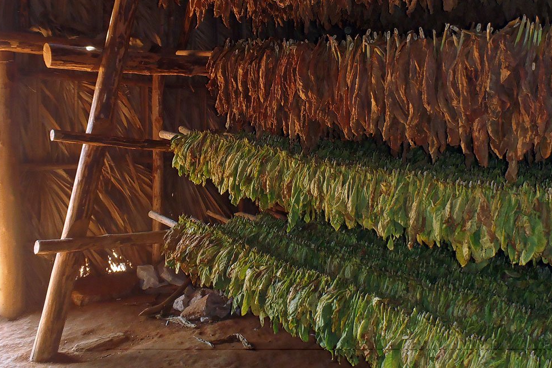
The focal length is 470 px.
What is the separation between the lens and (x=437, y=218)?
5.61 ft

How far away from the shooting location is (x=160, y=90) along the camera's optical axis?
5.01 meters

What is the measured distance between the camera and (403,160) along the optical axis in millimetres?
2298

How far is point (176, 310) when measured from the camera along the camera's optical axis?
471cm

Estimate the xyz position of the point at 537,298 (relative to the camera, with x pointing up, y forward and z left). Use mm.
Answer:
(-534, 2191, -1213)

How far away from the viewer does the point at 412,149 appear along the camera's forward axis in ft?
8.38

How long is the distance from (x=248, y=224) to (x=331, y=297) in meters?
1.25

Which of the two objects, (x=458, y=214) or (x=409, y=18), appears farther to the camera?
(x=409, y=18)

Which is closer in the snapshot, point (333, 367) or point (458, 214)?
point (458, 214)

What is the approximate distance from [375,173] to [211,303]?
304 cm

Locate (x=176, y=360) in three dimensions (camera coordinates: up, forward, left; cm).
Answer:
(-139, 371, 79)

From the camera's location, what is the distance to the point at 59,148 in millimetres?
4821

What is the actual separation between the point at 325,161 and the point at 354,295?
657mm

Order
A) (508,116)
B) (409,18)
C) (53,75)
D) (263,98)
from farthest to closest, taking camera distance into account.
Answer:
1. (53,75)
2. (409,18)
3. (263,98)
4. (508,116)

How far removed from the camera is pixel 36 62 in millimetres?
4582

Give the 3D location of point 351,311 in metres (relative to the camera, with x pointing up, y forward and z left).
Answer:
(-0.60, 2.21, -0.35)

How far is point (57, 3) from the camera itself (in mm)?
4555

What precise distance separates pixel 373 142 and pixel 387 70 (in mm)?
1218

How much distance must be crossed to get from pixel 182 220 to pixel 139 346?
1.22 meters

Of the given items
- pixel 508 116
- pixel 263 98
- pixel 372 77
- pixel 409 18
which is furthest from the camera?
pixel 409 18

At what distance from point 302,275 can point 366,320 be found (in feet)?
1.69

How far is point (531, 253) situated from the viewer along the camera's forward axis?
154cm

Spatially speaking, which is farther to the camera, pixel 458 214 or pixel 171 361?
pixel 171 361
